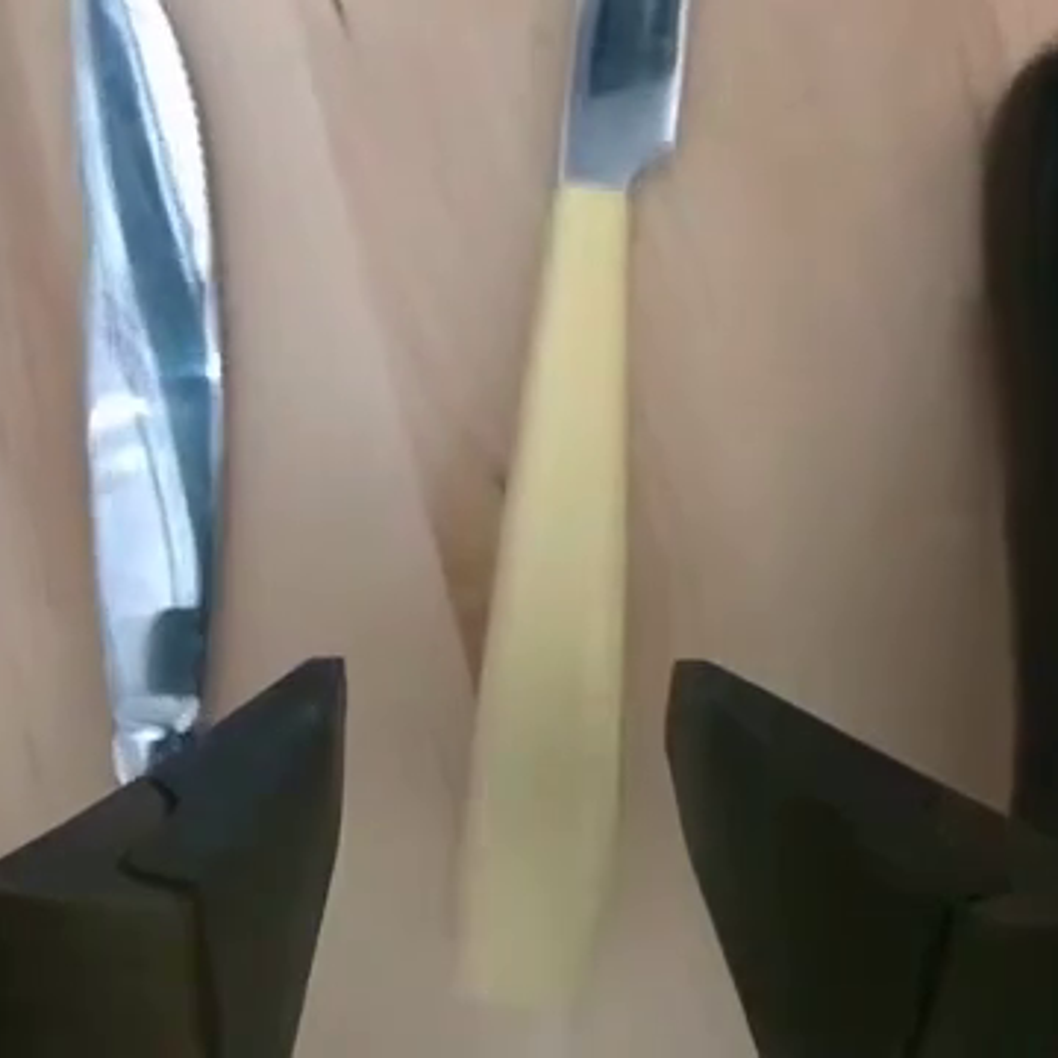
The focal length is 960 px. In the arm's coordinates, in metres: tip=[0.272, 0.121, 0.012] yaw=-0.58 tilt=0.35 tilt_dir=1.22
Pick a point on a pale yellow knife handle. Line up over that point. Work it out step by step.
Pale yellow knife handle: at (548, 730)
Where the gripper would land: (523, 666)
Error right in the picture ≈ 0.004 m
Error up in the picture ≈ -0.009 m
Picture right, in the arm's axes = (cos(yaw), sin(yaw)) = (cos(-0.58), sin(-0.58)) = (0.836, -0.548)
Picture up, in the arm's axes = (-sin(yaw), cos(yaw)) = (0.548, 0.836)
Move = error right * picture right + error up * picture up = 0.004 * (0.836, -0.548) + (-0.009) * (0.548, 0.836) = (-0.002, -0.010) m
New position = tip + move = (0.272, 0.121) + (-0.002, -0.010) = (0.270, 0.111) m
Distance to move = sqrt((-0.002)^2 + (-0.010)^2) = 0.010 m
Lined up already (within 0.02 m)? 0.010 < 0.02, so yes
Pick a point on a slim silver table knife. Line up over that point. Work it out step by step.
Slim silver table knife: at (136, 116)
Where the gripper would land: (523, 666)
Error right in the picture ≈ -0.053 m
Error up in the picture ≈ 0.076 m
Picture right, in the arm's axes = (cos(yaw), sin(yaw)) = (cos(-0.58), sin(-0.58)) = (0.836, -0.548)
Picture up, in the arm's axes = (-sin(yaw), cos(yaw)) = (0.548, 0.836)
Move = error right * picture right + error up * picture up = -0.053 * (0.836, -0.548) + 0.076 * (0.548, 0.836) = (-0.003, 0.093) m
New position = tip + move = (0.272, 0.121) + (-0.003, 0.093) = (0.269, 0.214) m
Distance to move = sqrt((-0.003)^2 + 0.093^2) = 0.093 m
Lined up already (within 0.02 m)? 0.093 >= 0.02, so no
